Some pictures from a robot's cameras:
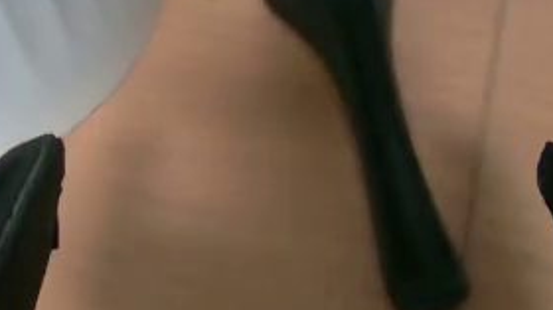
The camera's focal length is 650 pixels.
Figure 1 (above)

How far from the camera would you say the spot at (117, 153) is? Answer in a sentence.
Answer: In this image, the depth of the spot at (117, 153) is roughly 23 cm.
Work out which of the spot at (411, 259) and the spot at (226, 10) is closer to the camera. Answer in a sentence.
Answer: Of the spot at (411, 259) and the spot at (226, 10), the camera is closer to the spot at (411, 259).
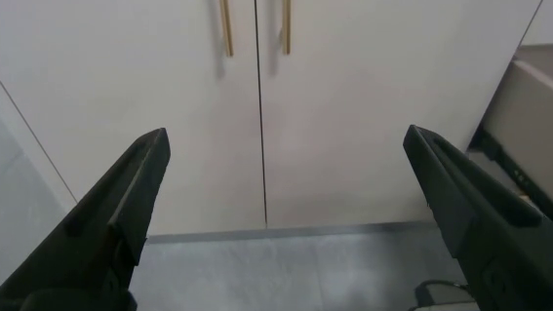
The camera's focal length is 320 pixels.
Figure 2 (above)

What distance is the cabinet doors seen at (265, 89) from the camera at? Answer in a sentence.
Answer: The camera sees the cabinet doors seen at (265, 89) at a depth of 51 cm.
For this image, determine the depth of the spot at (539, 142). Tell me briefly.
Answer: The spot at (539, 142) is at a depth of 51 cm.
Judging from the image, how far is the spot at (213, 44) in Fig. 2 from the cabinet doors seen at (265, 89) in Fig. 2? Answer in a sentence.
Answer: The 3D distance between the spot at (213, 44) in Fig. 2 and the cabinet doors seen at (265, 89) in Fig. 2 comes to 11 cm.
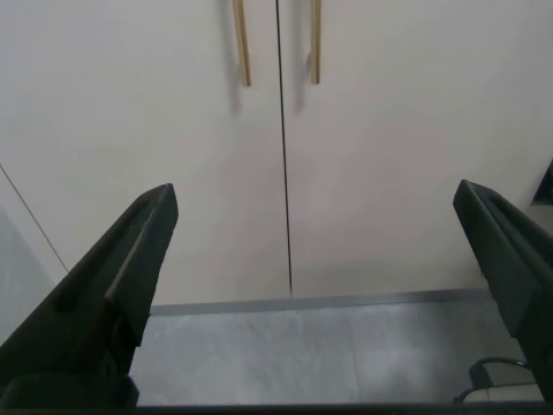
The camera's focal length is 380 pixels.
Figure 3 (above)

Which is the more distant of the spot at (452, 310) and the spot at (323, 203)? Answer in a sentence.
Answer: Of the spot at (452, 310) and the spot at (323, 203), the one with the larger depth is the spot at (452, 310).
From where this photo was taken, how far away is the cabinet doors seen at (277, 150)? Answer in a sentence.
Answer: The distance from the camera to the cabinet doors seen at (277, 150) is 53 cm.
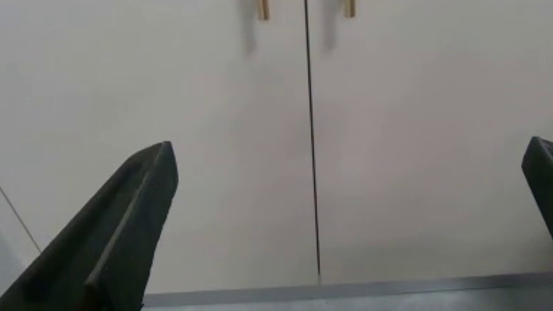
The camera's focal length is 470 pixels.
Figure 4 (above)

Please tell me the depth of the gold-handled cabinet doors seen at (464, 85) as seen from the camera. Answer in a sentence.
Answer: Along the camera's viewing axis, the gold-handled cabinet doors seen at (464, 85) are 52 cm out.
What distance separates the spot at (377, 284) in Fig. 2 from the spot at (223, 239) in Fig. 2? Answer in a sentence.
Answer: The Euclidean distance from the spot at (377, 284) in Fig. 2 to the spot at (223, 239) in Fig. 2 measures 41 cm.
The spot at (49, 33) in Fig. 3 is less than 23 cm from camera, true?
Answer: No
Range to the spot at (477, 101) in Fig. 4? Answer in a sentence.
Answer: The spot at (477, 101) in Fig. 4 has a depth from the camera of 53 cm.
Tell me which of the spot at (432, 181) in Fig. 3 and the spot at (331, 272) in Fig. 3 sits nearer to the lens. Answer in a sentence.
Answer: Depth-wise, of the spot at (432, 181) in Fig. 3 and the spot at (331, 272) in Fig. 3, the nearer is the spot at (432, 181) in Fig. 3.
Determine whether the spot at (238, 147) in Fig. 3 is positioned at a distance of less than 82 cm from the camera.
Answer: Yes
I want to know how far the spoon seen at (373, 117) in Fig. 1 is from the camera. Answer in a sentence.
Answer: Along the camera's viewing axis, the spoon seen at (373, 117) in Fig. 1 is 23 cm out.
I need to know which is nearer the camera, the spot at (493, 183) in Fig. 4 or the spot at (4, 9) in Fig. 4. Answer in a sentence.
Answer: In the comparison between the spot at (493, 183) in Fig. 4 and the spot at (4, 9) in Fig. 4, the closer to the camera is the spot at (4, 9) in Fig. 4.
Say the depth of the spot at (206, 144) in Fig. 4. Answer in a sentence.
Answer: The camera sees the spot at (206, 144) in Fig. 4 at a depth of 57 cm.
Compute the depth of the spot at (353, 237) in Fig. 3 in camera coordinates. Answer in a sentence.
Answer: The spot at (353, 237) in Fig. 3 has a depth from the camera of 65 cm.
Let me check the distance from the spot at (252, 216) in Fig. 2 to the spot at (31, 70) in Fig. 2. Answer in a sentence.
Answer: The spot at (31, 70) in Fig. 2 lies at a distance from the spot at (252, 216) in Fig. 2 of about 49 cm.
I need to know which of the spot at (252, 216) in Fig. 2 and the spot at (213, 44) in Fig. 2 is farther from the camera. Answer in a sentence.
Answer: Of the spot at (252, 216) in Fig. 2 and the spot at (213, 44) in Fig. 2, the one farther from the camera is the spot at (252, 216) in Fig. 2.
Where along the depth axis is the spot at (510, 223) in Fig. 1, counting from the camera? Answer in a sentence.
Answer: Seen from the camera, the spot at (510, 223) in Fig. 1 lies at a depth of 22 cm.
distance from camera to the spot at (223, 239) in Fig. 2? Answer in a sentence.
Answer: Seen from the camera, the spot at (223, 239) in Fig. 2 lies at a depth of 87 cm.
